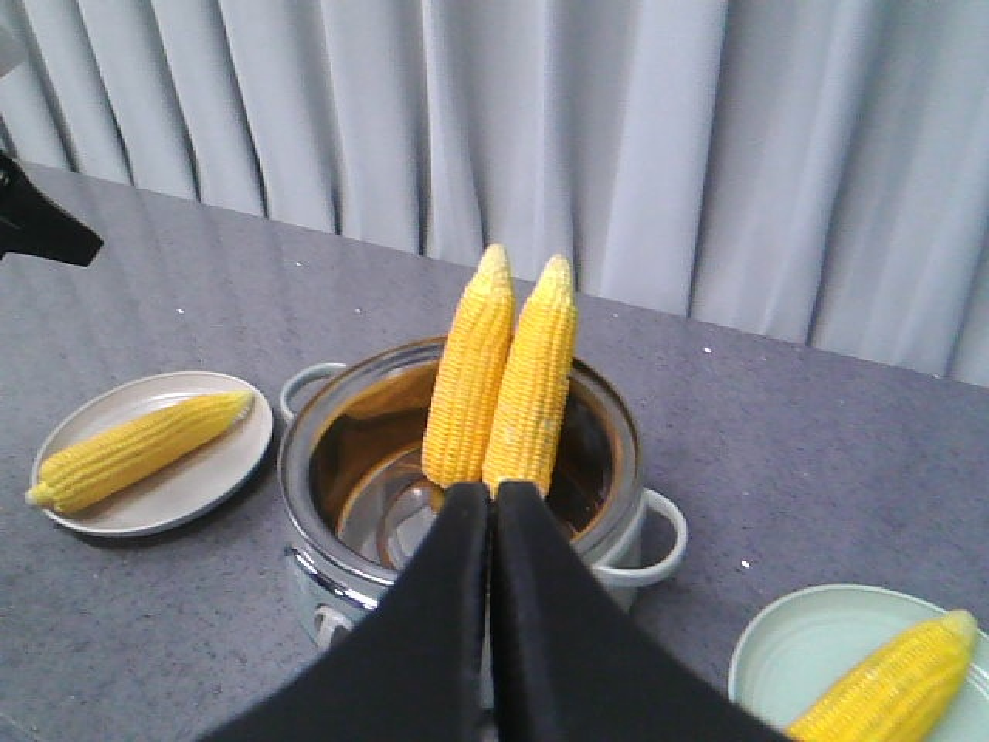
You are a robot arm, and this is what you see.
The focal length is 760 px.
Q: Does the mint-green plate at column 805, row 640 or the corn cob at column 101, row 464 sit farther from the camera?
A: corn cob
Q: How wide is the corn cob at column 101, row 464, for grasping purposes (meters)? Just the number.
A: 0.047
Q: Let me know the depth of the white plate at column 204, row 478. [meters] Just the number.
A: 0.652
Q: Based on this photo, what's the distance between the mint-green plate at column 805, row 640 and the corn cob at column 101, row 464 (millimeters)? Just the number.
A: 542
